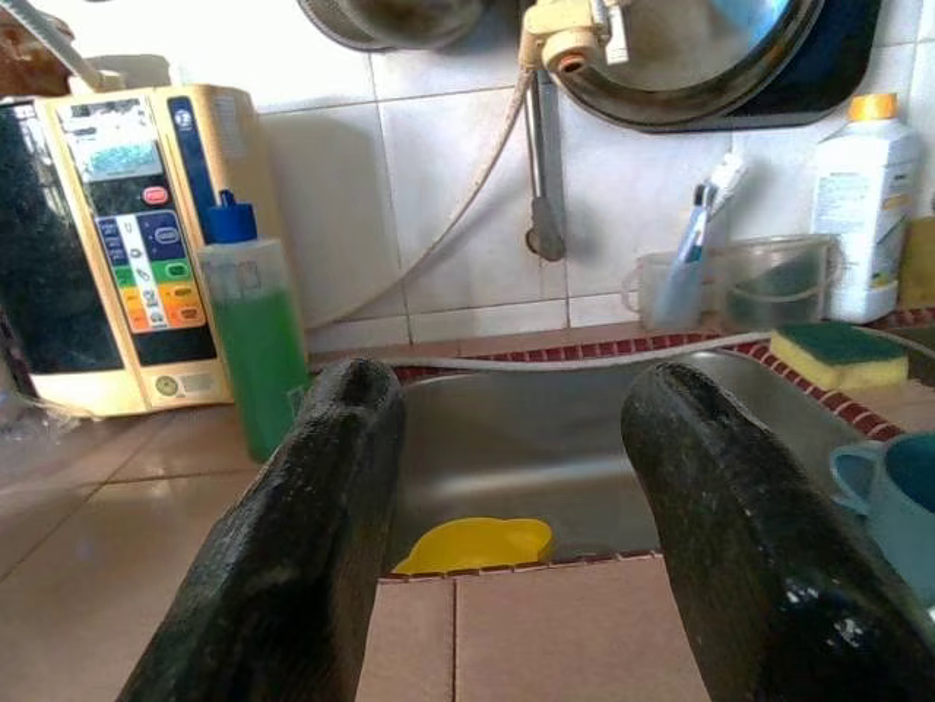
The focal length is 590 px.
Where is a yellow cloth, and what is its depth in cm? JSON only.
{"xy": [475, 546], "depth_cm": 51.1}
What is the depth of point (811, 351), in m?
0.50
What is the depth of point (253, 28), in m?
0.59
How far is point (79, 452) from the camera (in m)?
0.51
